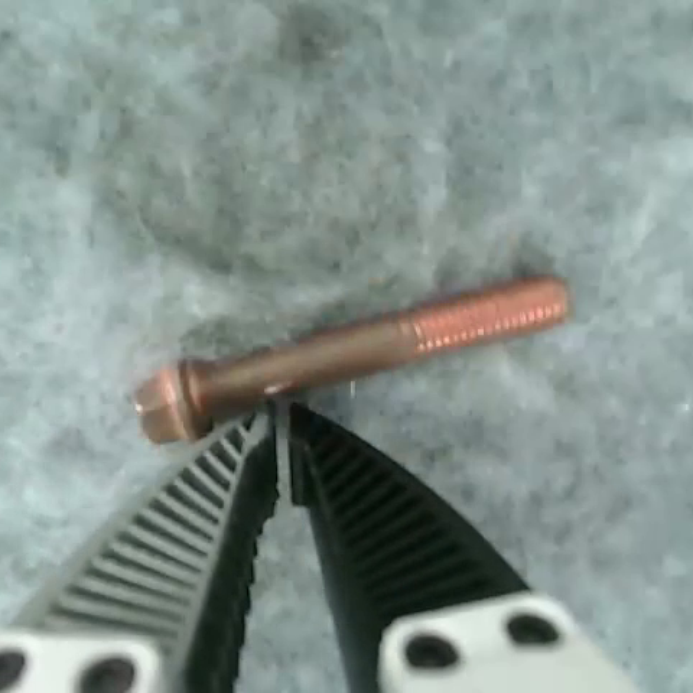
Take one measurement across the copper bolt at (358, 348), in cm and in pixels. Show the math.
Actual size ≈ 8.5 cm
Edge pixels: (138, 415), (565, 287)
Size in pixels = √((565 - 138)² + (415 - 287)²) = 446 px
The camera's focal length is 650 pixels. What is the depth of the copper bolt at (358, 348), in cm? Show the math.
Depth = focal length · actual size / size in pixels = 650 · 8.5 / 446 = 12.4 cm
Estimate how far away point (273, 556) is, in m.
0.14
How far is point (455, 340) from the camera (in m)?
0.12
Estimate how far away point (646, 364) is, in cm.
13.0
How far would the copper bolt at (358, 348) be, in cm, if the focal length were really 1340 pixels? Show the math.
Depth = focal length · actual size / size in pixels = 1340 · 8.5 / 446 = 25.5 cm
